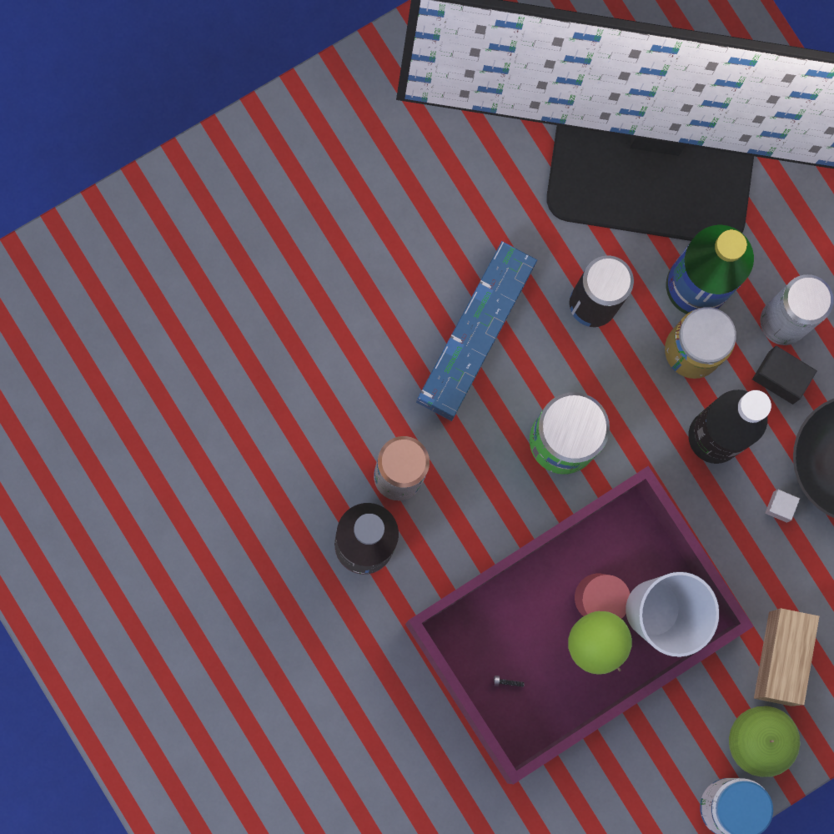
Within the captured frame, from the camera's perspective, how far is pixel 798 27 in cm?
338.3

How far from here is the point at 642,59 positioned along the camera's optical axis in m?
2.281

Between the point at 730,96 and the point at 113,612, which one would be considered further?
the point at 113,612

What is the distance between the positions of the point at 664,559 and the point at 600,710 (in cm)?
17.6

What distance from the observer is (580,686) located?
2.553 m

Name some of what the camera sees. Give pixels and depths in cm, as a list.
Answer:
- monitor (627, 106): 244.1 cm
- bolt (506, 682): 254.2 cm

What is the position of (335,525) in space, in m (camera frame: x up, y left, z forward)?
(-0.116, 0.087, 2.568)

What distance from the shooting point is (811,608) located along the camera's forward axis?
8.465ft

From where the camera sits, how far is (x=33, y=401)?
101.19 inches

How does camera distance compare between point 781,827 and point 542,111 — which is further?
point 781,827

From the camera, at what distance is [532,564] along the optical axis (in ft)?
8.429

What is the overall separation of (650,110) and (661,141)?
0.112m

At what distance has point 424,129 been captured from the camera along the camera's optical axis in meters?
2.634

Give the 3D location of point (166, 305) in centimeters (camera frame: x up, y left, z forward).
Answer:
(12.0, 27.1, 259.2)

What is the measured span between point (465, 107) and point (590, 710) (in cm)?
65.4

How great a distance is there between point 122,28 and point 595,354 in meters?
1.056

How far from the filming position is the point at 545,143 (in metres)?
2.638

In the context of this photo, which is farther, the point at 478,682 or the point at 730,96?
the point at 478,682
